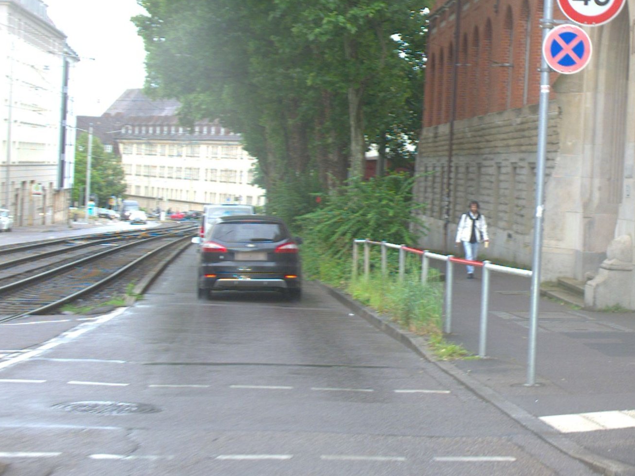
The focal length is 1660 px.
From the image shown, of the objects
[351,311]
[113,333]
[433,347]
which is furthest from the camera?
[351,311]

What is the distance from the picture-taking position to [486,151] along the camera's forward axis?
4996cm

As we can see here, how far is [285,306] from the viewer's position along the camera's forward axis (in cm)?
2685

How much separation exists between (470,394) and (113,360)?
384 cm

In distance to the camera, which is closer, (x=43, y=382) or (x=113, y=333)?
(x=43, y=382)

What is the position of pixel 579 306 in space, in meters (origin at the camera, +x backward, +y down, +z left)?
(-25.43, 1.05, -4.03)

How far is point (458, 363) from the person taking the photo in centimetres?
1674

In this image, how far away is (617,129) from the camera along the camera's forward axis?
27514mm

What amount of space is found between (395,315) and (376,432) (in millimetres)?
11654

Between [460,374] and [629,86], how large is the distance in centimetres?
1295

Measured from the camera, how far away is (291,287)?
1103 inches

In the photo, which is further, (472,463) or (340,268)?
(340,268)

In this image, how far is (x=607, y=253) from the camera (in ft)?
90.7

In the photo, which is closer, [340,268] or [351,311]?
[351,311]

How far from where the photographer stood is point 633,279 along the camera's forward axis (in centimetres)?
2393

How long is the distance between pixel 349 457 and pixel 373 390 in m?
4.09

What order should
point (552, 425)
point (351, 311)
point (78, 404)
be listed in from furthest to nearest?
point (351, 311) → point (78, 404) → point (552, 425)

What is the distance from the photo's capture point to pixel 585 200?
2828 cm

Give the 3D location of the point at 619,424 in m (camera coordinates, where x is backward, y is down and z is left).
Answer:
(-11.42, 1.28, -2.09)

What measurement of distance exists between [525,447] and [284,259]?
1710 centimetres

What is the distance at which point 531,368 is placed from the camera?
1593cm

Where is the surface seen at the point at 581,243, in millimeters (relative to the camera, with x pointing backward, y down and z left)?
(-28294, 84, -4524)

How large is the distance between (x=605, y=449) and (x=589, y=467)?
521 mm
